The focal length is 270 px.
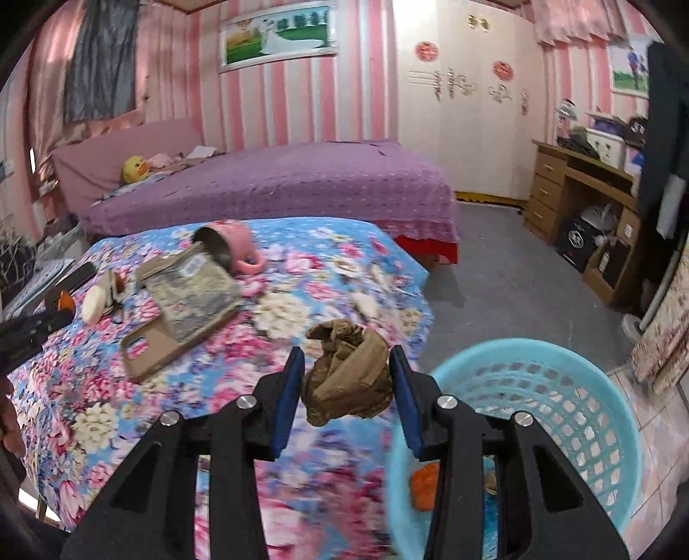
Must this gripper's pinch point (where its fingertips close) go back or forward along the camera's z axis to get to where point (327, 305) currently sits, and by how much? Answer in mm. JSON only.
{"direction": "forward", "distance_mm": 141}

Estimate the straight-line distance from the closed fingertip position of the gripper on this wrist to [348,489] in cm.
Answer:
9.3

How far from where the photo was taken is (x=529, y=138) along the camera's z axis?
6.022ft

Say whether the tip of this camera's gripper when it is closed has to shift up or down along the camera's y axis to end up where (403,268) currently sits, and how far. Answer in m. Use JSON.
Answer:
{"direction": "up", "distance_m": 0.059}

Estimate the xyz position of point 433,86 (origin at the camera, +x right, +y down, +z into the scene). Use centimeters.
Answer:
(75.5, -167.4, 171.2)

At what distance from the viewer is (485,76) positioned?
1583 millimetres

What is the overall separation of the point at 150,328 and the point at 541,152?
234.3 cm

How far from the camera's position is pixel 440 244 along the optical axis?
102.2cm

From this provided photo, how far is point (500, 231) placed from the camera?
5.569 feet

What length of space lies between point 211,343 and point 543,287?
146.6 cm

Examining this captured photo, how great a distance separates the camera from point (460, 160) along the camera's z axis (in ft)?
6.803

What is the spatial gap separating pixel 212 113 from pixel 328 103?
1.364 metres

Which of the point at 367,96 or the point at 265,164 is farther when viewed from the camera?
the point at 367,96

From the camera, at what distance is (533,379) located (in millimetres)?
219

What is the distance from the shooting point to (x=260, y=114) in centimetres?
239.4

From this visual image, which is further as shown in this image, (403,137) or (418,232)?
(403,137)

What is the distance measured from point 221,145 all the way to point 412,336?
318.3 centimetres

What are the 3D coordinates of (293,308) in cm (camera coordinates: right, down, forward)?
(-5.3, 2.6, 26.9)

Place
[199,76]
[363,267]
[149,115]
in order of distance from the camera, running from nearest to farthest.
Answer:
1. [363,267]
2. [149,115]
3. [199,76]

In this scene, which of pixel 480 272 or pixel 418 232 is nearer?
pixel 418 232

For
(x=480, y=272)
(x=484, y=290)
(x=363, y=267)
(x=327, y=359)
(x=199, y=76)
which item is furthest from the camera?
(x=199, y=76)

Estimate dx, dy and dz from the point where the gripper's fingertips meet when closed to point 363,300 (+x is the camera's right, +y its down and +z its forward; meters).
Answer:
(0.019, -0.017, 0.159)

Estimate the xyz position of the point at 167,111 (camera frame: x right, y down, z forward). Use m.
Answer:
(-1.903, -1.835, 1.907)

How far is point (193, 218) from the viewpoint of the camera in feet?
3.280

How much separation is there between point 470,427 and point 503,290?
127.8 centimetres

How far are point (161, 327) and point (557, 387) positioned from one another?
0.448 metres

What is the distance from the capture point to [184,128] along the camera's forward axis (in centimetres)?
218.5
